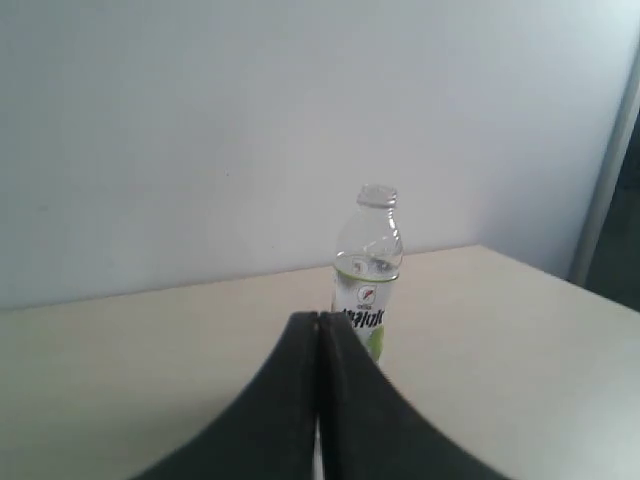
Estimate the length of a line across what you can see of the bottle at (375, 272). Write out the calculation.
Real size: about 6.9 cm
Endpoints: (333, 263), (398, 277)
Size in the image = sqrt((398 - 333)^2 + (277 - 263)^2) = 66 px
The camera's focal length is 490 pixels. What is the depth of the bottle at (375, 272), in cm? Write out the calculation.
Depth = focal length * real size / size in the image = 490 * 6.9 / 66 = 51.2 cm
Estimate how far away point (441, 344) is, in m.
0.618
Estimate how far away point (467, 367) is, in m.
0.573
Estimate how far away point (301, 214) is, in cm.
79.1
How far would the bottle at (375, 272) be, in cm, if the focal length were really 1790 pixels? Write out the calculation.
Depth = focal length * real size / size in the image = 1790 * 6.9 / 66 = 187.1 cm
